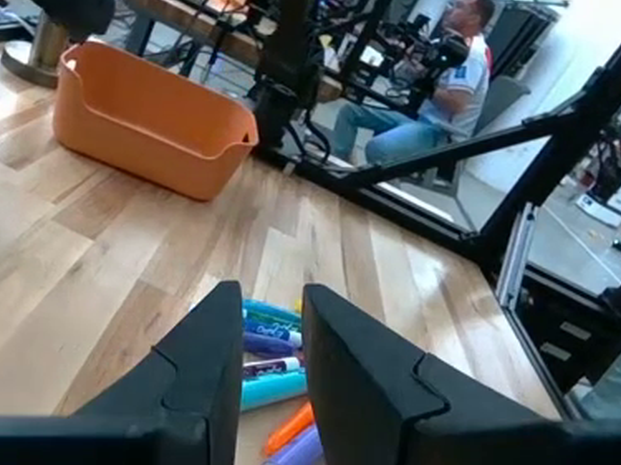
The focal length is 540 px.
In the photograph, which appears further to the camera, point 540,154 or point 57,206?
point 540,154

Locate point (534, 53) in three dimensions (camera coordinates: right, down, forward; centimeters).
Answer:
(157.3, -128.1, 405.2)

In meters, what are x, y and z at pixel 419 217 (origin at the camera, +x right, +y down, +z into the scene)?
(0.156, -0.022, 0.819)

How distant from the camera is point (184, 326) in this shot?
8.1 cm

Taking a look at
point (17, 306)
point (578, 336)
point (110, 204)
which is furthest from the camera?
point (578, 336)

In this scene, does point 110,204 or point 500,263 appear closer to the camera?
point 110,204

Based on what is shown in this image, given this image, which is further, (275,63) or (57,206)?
(275,63)

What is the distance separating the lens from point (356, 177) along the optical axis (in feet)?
2.56

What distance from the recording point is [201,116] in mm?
617

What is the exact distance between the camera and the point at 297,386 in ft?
1.19

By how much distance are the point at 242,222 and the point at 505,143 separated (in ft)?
1.30

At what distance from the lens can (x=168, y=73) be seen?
59.1cm

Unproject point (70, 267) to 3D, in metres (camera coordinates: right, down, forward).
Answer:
(-0.168, 0.025, 0.356)

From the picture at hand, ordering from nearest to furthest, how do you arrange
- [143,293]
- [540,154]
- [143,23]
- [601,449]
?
[601,449]
[143,293]
[540,154]
[143,23]

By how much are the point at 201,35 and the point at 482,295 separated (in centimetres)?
134.4

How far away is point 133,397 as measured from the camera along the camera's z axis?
0.195ft

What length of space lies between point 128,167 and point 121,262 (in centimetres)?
15.0

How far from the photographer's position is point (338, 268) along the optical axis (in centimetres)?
57.8

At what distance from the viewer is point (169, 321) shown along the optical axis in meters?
0.36

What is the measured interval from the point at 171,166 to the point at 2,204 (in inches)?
6.68

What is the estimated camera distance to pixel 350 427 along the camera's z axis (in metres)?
0.08

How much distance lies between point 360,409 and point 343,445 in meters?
0.01

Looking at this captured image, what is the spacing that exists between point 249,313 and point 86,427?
1.219ft
